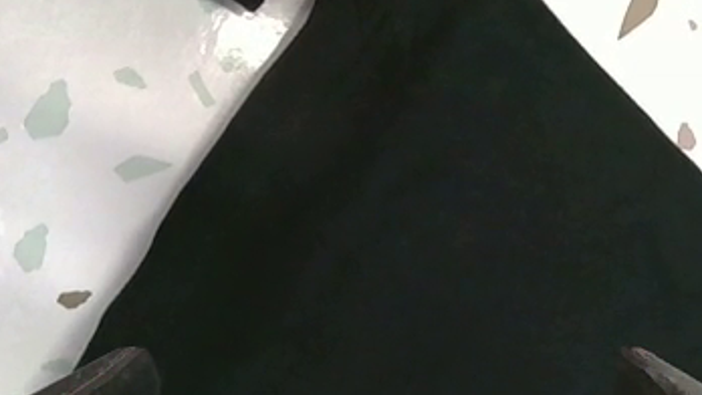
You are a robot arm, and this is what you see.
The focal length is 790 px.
the black cloth seen at 392,291 less than 4 cm from the end effector fingertips
(yes/no)
no
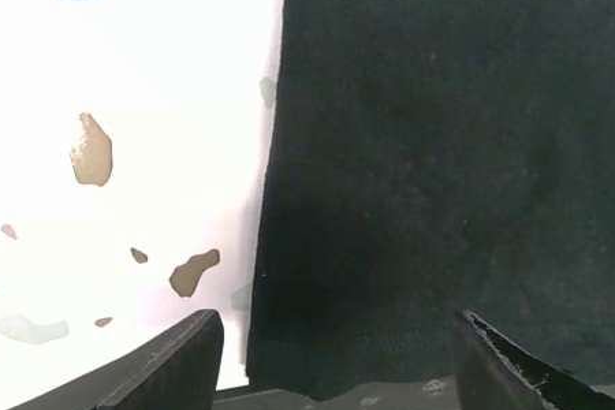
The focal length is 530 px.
the dark fabric seen at 533,134 less than 5 cm from the end effector fingertips
(yes/no)
no
